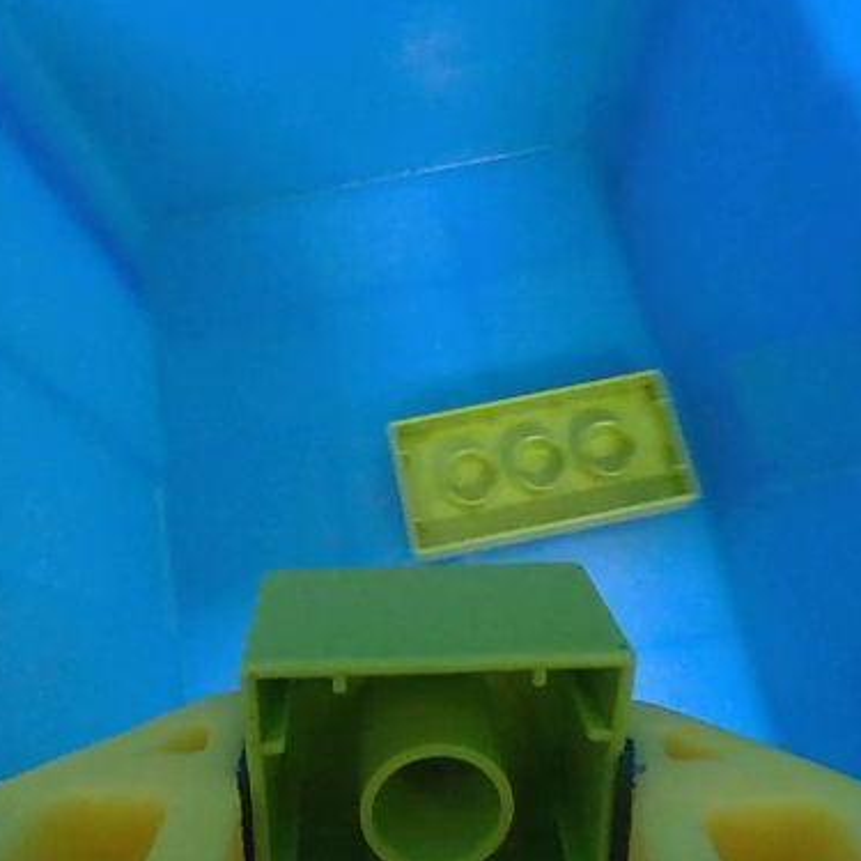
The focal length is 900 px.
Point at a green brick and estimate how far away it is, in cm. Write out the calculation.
Pixel: (437, 710)
Endpoints: (249, 769), (616, 769)
Size in pixels = 616 − 249 = 367 px
True size ≈ 3.0 cm
Depth = focal length × true size ÷ size in pixels = 900 × 3.0 ÷ 367 = 7.4 cm
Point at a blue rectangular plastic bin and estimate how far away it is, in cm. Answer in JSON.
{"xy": [219, 175], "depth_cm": 23.0}
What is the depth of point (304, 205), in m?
0.243
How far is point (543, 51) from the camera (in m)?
0.211
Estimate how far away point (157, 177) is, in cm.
22.4
